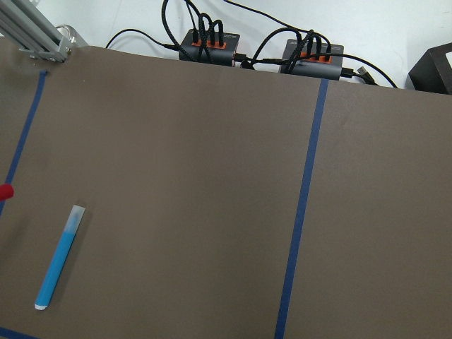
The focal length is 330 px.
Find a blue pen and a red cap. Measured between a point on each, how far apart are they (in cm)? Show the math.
Blue pen: pixel (43, 300), depth ~ 40.1 cm
Red cap: pixel (7, 191), depth ~ 43.1 cm
Gap across the image ~ 14.8 cm
Depth gap = 43.1 - 40.1 = 3.0 cm
Straight-line distance = sqrt(gap across the image**2 + depth gap**2) = sqrt(14.8**2 + 3.0**2) = 15.1 cm
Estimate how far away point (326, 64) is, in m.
0.513
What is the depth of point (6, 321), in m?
0.411
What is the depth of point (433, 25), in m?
0.547
